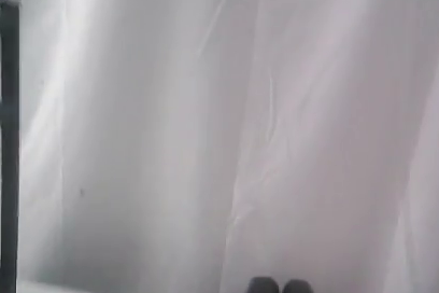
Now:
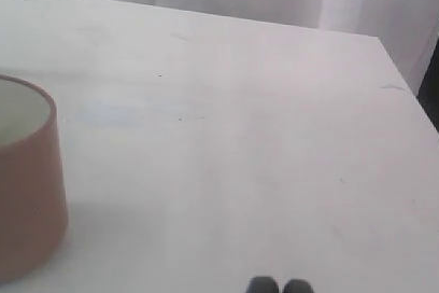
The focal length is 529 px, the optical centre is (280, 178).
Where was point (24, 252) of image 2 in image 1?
out of view
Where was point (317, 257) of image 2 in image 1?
out of view
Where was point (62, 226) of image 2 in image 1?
out of view
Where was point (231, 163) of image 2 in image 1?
out of view
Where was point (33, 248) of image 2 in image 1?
out of view
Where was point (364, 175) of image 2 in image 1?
out of view
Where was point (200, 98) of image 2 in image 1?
out of view
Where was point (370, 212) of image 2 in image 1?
out of view
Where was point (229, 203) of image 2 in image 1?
out of view
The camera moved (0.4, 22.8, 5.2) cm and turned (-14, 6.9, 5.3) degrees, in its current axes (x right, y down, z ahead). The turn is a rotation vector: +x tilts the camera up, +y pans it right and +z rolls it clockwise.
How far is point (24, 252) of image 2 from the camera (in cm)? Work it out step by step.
In image 1: out of view, so can't triangulate
Depth by eye ≈ 29.5 cm
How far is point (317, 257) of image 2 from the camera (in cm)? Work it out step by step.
In image 1: out of view, so can't triangulate
Depth by eye ≈ 35.2 cm
